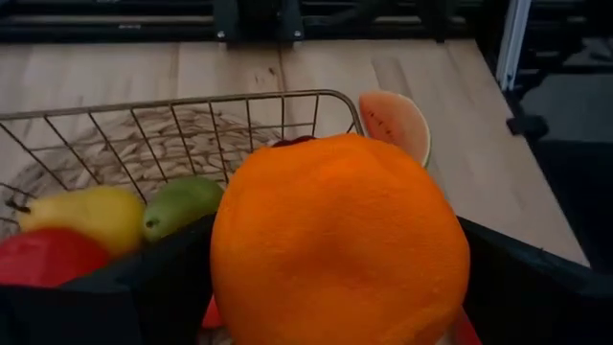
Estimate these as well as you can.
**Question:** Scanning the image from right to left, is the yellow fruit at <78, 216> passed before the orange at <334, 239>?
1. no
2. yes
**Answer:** 1

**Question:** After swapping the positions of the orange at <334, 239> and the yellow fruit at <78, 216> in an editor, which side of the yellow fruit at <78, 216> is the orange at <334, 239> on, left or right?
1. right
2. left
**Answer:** 2

